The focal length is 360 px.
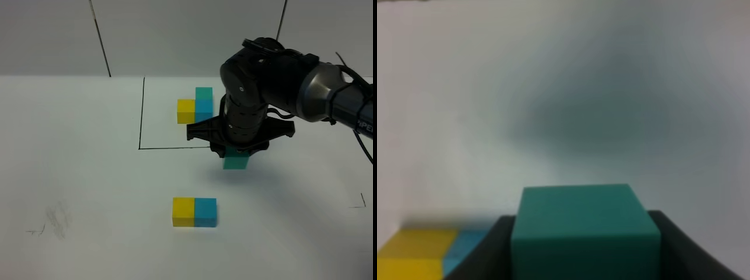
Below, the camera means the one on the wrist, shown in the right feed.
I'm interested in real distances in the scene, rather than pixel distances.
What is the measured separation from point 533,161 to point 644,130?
7.3cm

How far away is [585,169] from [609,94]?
5.0 cm

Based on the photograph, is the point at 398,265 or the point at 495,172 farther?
the point at 495,172

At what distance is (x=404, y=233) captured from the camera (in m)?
0.24

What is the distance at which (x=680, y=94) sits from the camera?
0.22 m

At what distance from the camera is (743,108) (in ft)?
0.74

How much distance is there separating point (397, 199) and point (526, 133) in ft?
0.31

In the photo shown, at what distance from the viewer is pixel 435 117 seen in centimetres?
22.7

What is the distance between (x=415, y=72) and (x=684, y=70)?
16.5cm

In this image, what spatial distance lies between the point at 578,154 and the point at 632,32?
81mm

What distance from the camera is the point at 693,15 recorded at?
0.22 m

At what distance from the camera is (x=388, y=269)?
206mm

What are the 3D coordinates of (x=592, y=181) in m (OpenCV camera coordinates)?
(0.019, 0.026, 0.232)

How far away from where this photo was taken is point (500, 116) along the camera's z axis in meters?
0.23

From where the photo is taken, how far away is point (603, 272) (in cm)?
11.2

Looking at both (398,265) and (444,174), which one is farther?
(444,174)

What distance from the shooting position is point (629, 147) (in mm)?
229

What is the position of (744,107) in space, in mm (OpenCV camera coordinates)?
(112, -21, 225)

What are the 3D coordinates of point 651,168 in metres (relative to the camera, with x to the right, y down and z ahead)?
(0.056, 0.019, 0.230)

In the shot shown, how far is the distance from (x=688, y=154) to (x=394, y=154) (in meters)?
0.19
